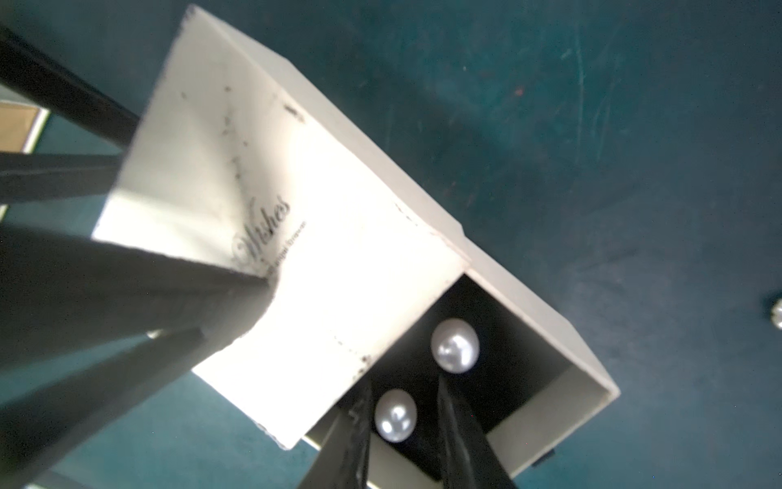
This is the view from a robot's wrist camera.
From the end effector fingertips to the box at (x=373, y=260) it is 5 cm.
